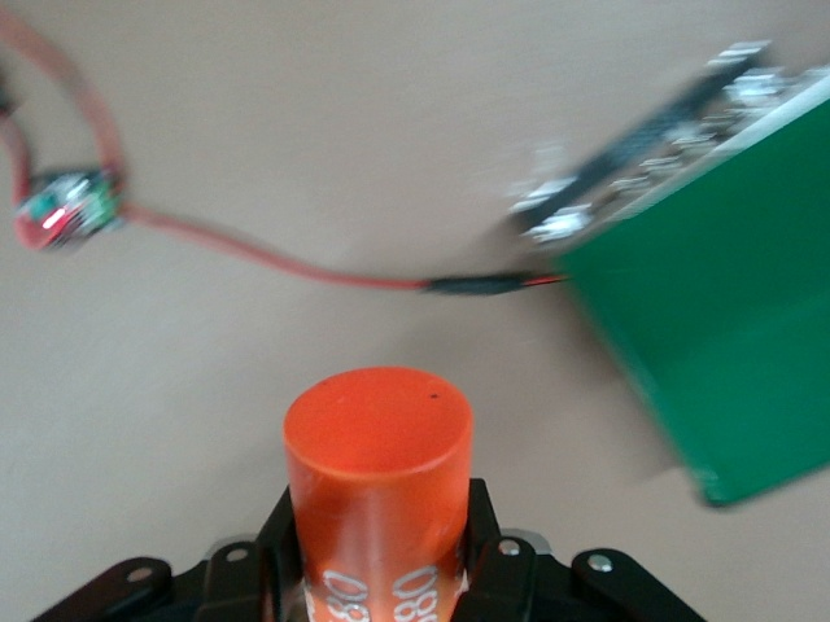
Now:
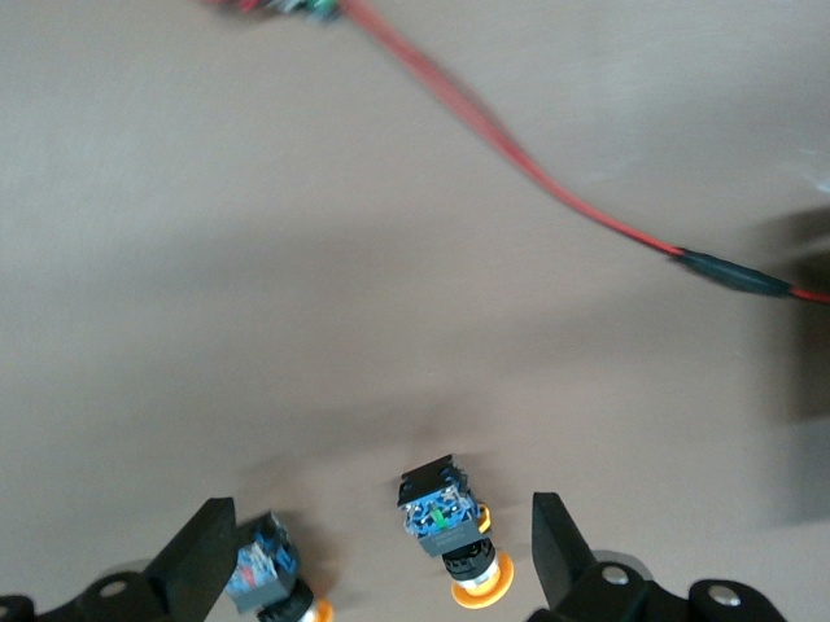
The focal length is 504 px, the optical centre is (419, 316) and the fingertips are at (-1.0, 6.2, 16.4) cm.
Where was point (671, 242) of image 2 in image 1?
[419, 278]
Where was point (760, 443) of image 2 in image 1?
[591, 408]
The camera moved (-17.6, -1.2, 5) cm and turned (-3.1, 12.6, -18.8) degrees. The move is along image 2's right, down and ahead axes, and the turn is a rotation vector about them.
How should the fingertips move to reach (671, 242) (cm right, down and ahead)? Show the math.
Match in image 1: (419, 278)
Lens distortion: small
With the camera's turn undone = (419, 278) rotated by (3.1, -12.6, 18.8) degrees = (325, 233)
Disparity in x = 325 - 671 = -346 px
Pixels from centre = 325 - 419 = -94 px
Depth = (focal length * move right - pixels from centre * move ahead) / disparity = (504 * (-17.6) - (-94) * 5) / (-346) = (-8870.4 - (-470)) / (-346) = -8400.4 / (-346) = 24.3 cm
Right of the camera: about 12.3 cm
Down from the camera: about -3.6 cm
From the fingertips = (right, down, depth) - fingertips = (12.3, -3.6, 24.3) - (-1.0, 6.2, 16.4) = (13.3, -9.8, 7.9) cm
Would the fingertips close on that exact spot? no
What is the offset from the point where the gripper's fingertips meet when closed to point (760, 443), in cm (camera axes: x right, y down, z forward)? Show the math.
Match in image 1: (591, 408)
Lens distortion: small
With the camera's turn undone = (591, 408) rotated by (3.1, -12.6, 18.8) degrees = (443, 407)
Disparity in x = 443 - 760 = -317 px
Pixels from centre = 443 - 419 = 24 px
Depth = (focal length * move right - pixels from centre * move ahead) / disparity = (504 * (-17.6) - 24 * 5) / (-317) = (-8870.4 - 120) / (-317) = -8990.4 / (-317) = 28.4 cm
Right of the camera: about 19.5 cm
Down from the camera: about 7.3 cm
From the fingertips = (right, down, depth) - fingertips = (19.5, 7.3, 28.4) - (-1.0, 6.2, 16.4) = (20.5, 1.1, 12.0) cm
Would the fingertips close on that exact spot? no
